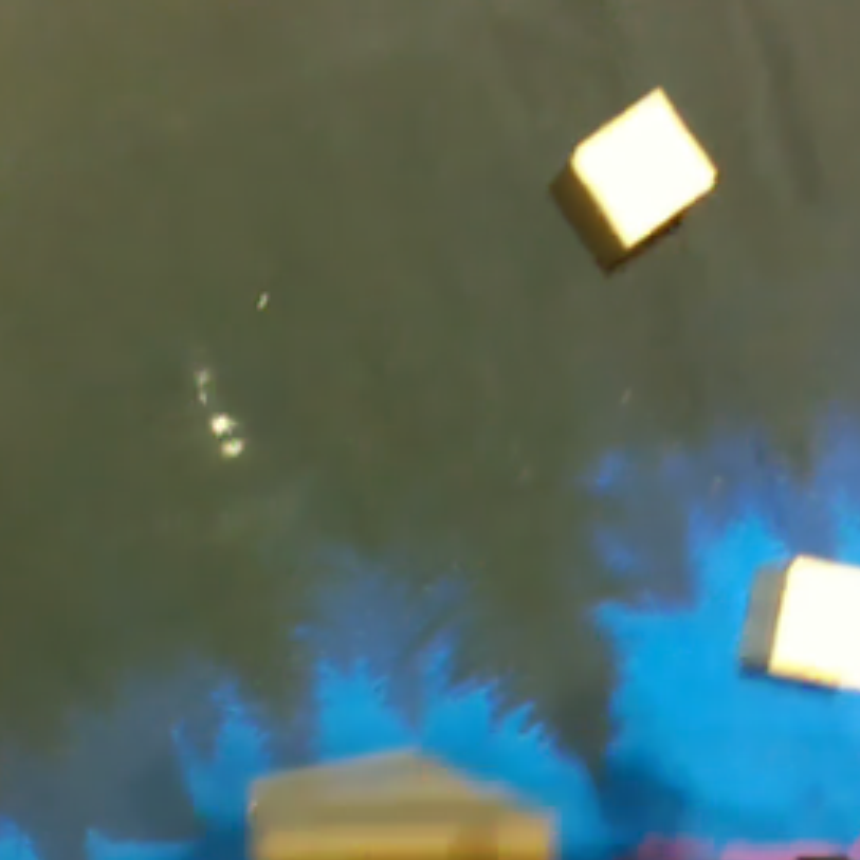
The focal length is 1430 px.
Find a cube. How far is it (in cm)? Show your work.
Position in the image: (820, 610)
Opposite edges: (806, 681), (829, 562)
Span in pixels = sqrt((829 - 806)^2 + (681 - 562)^2) = 121 px
Actual span: about 3.4 cm
Depth = focal length * actual span / span in pixels = 1430 * 3.4 / 121 = 40.2 cm
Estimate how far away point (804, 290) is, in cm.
44.0
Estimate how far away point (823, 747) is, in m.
0.44
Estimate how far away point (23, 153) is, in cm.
42.8
